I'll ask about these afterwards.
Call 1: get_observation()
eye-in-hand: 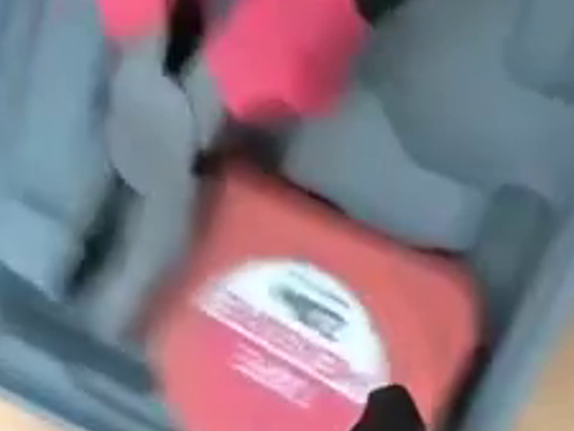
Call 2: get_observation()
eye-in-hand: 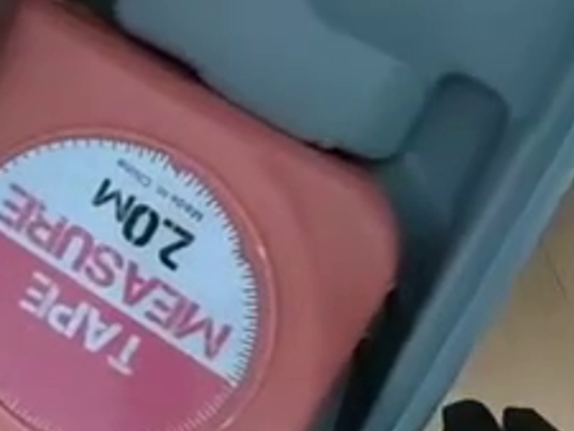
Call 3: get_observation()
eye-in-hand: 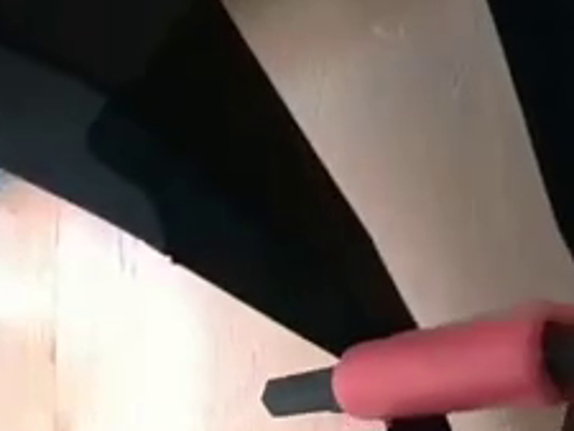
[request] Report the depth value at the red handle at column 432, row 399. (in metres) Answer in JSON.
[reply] {"result_m": 0.073}
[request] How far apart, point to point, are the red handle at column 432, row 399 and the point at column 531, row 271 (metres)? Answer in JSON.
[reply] {"result_m": 0.038}
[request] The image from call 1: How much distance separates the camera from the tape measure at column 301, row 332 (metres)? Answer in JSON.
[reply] {"result_m": 0.165}
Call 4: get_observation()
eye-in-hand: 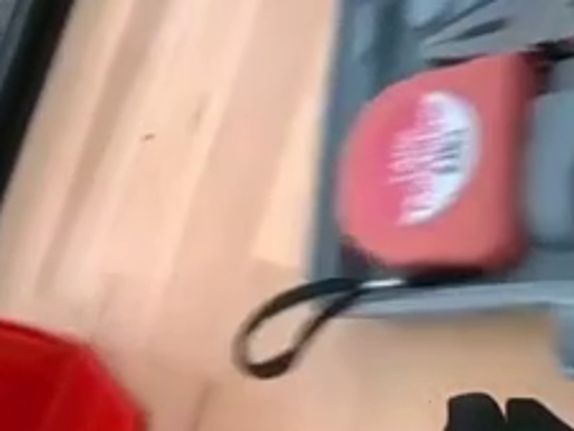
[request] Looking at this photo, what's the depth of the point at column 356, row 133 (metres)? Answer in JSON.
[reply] {"result_m": 0.248}
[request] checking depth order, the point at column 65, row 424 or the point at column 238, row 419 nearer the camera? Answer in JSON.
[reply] {"result": "point at column 238, row 419"}
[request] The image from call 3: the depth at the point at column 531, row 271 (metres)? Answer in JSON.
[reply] {"result_m": 0.105}
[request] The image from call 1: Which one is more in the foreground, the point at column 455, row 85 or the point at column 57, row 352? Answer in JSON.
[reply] {"result": "point at column 455, row 85"}
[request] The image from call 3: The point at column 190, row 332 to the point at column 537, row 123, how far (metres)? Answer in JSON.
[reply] {"result_m": 0.096}
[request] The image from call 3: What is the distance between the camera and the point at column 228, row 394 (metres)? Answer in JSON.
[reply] {"result_m": 0.147}
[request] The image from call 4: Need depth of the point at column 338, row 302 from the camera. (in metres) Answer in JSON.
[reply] {"result_m": 0.244}
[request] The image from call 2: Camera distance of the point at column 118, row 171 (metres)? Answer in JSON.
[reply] {"result_m": 0.115}
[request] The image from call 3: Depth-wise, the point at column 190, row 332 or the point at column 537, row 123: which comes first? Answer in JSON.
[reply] {"result": "point at column 537, row 123"}
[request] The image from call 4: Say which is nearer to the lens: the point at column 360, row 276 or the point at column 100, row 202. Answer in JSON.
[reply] {"result": "point at column 360, row 276"}
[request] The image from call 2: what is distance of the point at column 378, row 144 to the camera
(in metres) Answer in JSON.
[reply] {"result_m": 0.114}
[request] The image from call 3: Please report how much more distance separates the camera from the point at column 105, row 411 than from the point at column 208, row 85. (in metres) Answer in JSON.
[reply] {"result_m": 0.082}
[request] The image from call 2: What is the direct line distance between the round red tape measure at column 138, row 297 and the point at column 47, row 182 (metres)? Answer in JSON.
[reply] {"result_m": 0.019}
